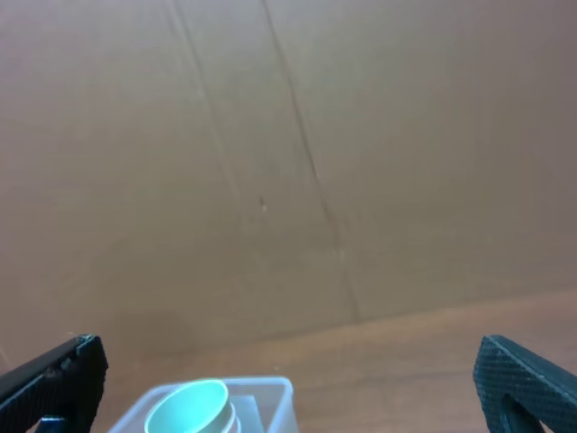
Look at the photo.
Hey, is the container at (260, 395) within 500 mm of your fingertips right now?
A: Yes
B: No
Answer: A: Yes
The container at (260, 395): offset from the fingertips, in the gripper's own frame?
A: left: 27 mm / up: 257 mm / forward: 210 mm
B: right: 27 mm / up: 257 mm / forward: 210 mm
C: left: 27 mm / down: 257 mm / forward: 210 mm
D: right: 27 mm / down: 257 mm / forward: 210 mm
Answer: C: left: 27 mm / down: 257 mm / forward: 210 mm
